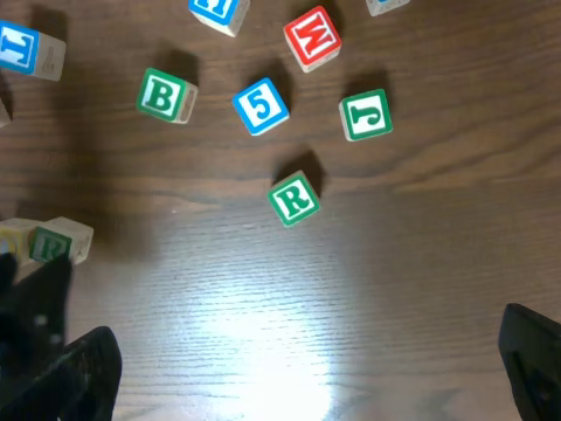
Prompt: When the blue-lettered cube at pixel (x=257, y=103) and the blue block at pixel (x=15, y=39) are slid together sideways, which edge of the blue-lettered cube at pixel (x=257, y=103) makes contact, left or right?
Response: left

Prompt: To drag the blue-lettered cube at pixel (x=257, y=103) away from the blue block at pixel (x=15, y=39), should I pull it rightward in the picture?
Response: yes

